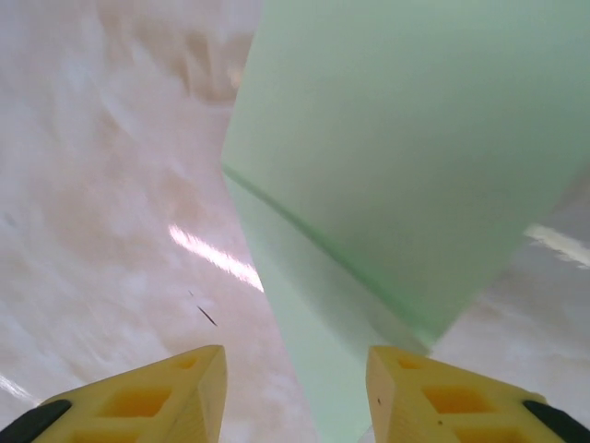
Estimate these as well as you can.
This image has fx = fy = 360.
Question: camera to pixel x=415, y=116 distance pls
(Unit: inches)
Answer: 4.3in

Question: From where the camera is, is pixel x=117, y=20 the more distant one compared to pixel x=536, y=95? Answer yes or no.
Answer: Yes

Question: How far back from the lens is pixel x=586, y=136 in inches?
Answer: 3.9in

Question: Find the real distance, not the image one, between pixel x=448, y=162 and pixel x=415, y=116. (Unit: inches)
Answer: 0.7in

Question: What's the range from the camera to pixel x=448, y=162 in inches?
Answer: 4.3in

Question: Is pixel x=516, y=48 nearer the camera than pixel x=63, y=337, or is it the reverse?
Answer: Pixel x=516, y=48

